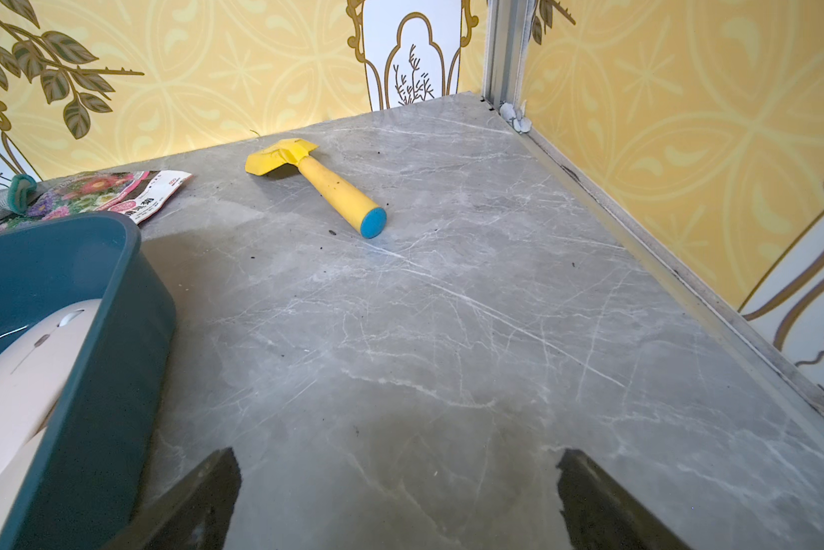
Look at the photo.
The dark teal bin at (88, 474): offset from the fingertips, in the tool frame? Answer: left 11.4 centimeters, down 3.3 centimeters and forward 1.9 centimeters
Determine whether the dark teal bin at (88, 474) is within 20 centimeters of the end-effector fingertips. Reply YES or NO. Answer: YES
